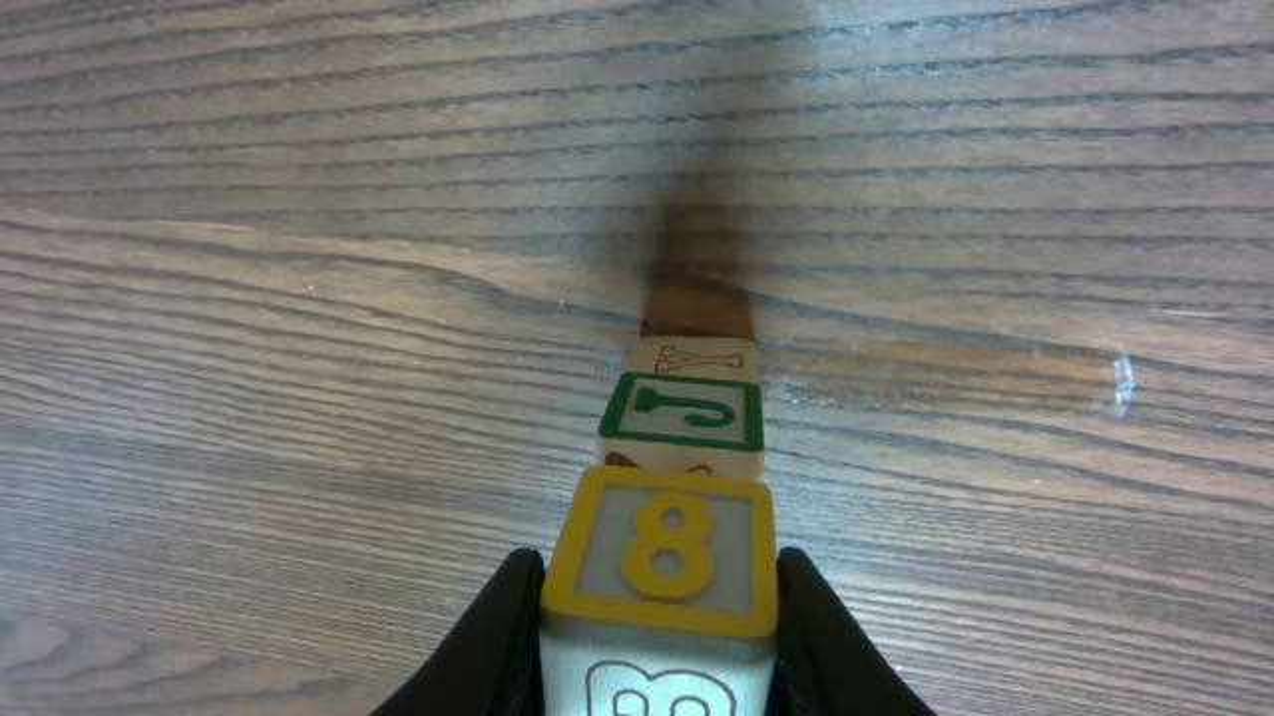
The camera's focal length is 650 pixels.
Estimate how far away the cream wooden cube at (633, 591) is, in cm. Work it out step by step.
Physical size: about 2.7 cm
Opposite edges: (544, 591), (775, 591)
Size in the image = 775 - 544 = 231 px
Depth = focal length * physical size / size in the image = 650 * 2.7 / 231 = 7.6 cm
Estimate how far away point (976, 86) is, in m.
0.136
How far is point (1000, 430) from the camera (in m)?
0.163
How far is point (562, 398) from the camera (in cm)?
17.9
